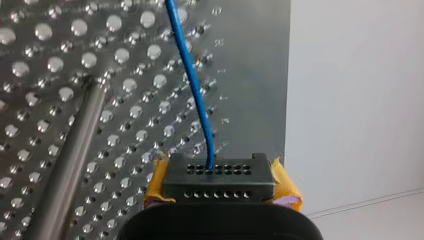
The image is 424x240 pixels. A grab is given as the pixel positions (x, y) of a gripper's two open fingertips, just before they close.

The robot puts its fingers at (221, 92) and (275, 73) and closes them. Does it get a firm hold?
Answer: No

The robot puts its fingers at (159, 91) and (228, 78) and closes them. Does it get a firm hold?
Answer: Yes

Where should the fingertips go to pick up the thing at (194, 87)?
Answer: [[167, 89], [216, 74]]

